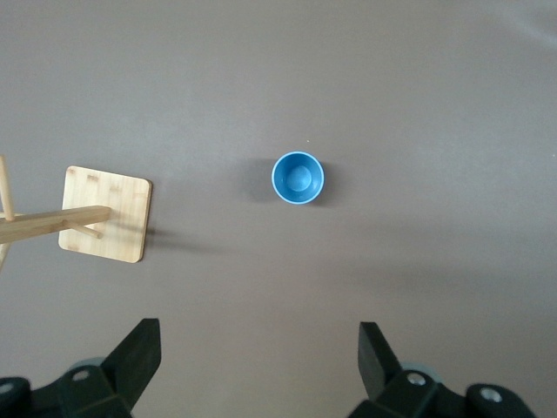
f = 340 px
How far into the scene is pixel 230,165, counting from the camera (cm)? Tell me briefly. Answer: Along the camera's viewing axis, pixel 230,165 is 61.8 centimeters out.
Given 30 centimeters, is pixel 506,148 nearer the camera than that? (Y/N) Answer: N
Point to the cup. Answer: 298,178
